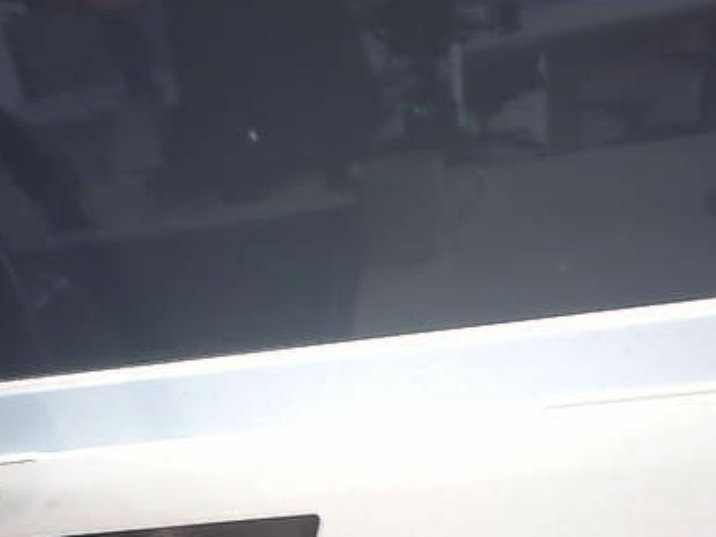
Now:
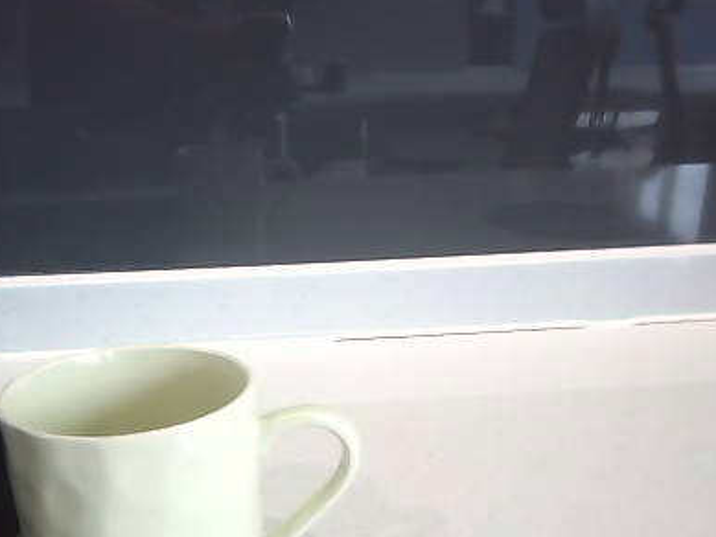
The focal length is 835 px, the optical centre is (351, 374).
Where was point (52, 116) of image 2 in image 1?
[223, 193]
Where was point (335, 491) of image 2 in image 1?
out of view
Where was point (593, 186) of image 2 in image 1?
out of view
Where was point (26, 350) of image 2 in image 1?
[215, 433]
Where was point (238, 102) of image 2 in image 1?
[420, 154]
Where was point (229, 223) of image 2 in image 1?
[416, 285]
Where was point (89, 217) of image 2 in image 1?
[268, 293]
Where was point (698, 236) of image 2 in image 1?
out of view
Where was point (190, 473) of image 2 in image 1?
out of view
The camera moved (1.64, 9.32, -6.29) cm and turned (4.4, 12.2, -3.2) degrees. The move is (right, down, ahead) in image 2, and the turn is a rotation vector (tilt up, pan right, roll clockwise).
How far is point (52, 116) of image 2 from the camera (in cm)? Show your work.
In image 1: (223, 193)
Lens distortion: small
Without the rotation = (223, 193) rotated by (-4.4, -12.2, 3.2) degrees = (44, 239)
Parallax in y = 239 − 116 = 123 px
Pixels from centre = 239 − 374 = -135 px
Depth = (focal length × move down − pixels from centre × move ahead) ÷ parallax = (835 × 9.32 − (-135) × (-6.29)) ÷ 123 = (7782.2 − 849.15) ÷ 123 = 6933.05 ÷ 123 = 56.4 cm
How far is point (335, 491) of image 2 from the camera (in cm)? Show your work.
In image 1: out of view, so can't triangulate
Estimated depth ≈ 31.7 cm
